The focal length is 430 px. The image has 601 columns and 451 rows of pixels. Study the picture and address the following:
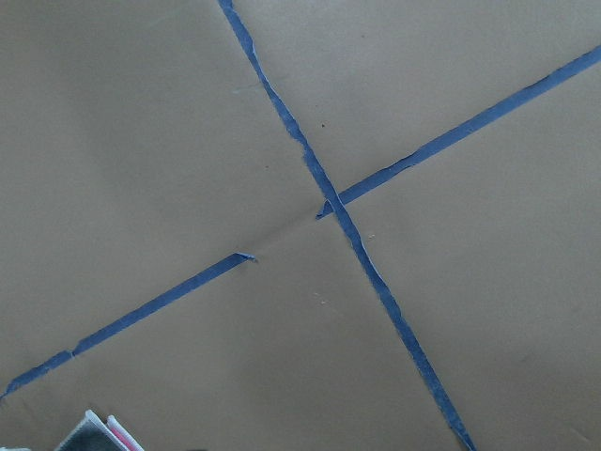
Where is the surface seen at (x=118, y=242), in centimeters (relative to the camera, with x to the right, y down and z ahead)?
(-15.8, 1.6, 37.5)

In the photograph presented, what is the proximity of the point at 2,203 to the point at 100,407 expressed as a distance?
204mm

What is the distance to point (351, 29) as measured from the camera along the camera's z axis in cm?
33.6

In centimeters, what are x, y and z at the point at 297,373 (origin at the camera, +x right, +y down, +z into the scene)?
(-0.4, 12.1, 35.3)

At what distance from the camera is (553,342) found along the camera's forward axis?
1.048 ft

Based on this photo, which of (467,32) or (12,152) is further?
(12,152)

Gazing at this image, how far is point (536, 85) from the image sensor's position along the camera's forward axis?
0.315 m

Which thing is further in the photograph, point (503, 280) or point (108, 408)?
point (108, 408)

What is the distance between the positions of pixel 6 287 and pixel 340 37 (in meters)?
0.367

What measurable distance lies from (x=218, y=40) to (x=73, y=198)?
0.185 m

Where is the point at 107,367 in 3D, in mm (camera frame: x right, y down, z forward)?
(-170, 126, 381)

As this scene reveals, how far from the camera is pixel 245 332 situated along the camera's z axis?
35.9cm

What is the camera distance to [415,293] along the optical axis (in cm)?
33.5

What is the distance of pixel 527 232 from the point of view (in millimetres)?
320

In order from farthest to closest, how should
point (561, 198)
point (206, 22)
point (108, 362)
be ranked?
point (108, 362) > point (206, 22) > point (561, 198)

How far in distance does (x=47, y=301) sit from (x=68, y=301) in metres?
0.021

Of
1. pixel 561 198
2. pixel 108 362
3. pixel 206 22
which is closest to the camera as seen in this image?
pixel 561 198

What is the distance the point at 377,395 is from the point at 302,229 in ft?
0.469

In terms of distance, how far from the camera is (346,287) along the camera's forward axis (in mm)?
344

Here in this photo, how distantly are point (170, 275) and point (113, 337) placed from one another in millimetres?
78

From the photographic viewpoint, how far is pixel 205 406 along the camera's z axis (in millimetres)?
367

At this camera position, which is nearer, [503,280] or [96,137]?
[503,280]

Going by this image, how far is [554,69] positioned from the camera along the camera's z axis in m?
0.313
